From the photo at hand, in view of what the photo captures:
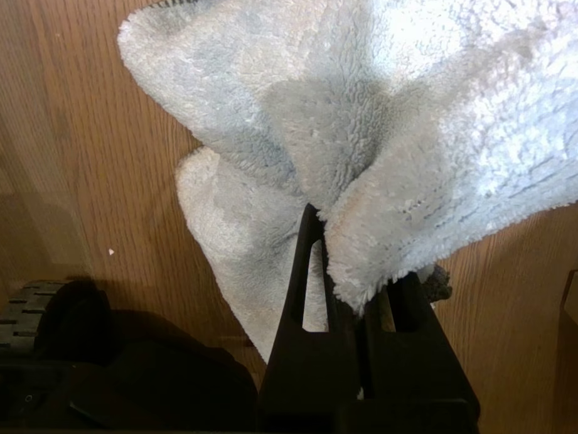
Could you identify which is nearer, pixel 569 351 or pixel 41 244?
pixel 569 351

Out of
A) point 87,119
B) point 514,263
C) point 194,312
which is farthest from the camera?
point 194,312

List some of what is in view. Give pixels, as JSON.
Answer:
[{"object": "pale blue-white cloth", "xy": [410, 118]}]

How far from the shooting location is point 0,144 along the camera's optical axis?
0.470 m

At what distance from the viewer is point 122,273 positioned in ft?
1.710

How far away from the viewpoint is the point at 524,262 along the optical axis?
370 millimetres

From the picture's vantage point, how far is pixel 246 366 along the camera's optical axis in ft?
1.808

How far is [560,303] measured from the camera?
0.380 meters

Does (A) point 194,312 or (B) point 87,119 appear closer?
(B) point 87,119

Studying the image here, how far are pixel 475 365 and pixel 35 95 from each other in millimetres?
557

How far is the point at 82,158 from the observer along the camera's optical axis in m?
0.463

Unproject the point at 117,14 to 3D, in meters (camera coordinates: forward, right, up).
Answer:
(0.396, -0.164, 0.194)

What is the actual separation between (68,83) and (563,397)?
2.076 ft

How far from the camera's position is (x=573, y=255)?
0.358m

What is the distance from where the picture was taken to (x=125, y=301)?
21.20 inches

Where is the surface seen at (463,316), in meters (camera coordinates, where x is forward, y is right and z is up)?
(0.408, 0.183, -0.104)

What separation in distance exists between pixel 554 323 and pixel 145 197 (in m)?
0.462

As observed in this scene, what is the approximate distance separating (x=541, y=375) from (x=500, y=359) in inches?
1.97
